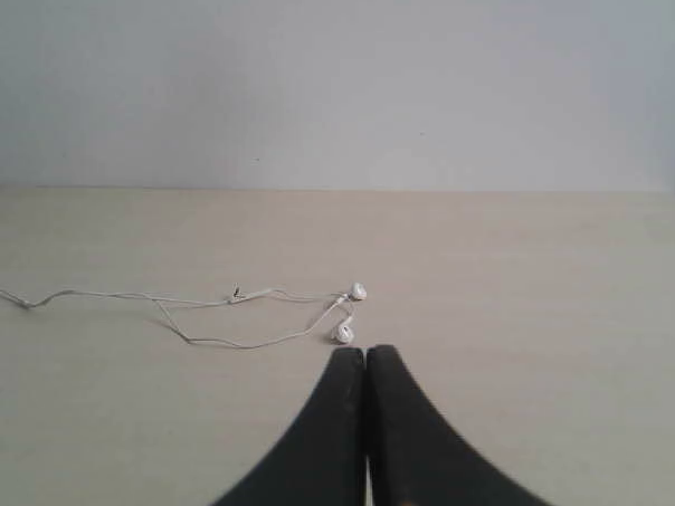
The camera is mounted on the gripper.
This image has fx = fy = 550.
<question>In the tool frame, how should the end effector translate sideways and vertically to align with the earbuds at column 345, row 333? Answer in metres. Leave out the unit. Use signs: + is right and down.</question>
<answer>-0.007, 0.163</answer>
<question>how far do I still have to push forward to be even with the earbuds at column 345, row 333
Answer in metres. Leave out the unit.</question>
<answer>0.298</answer>
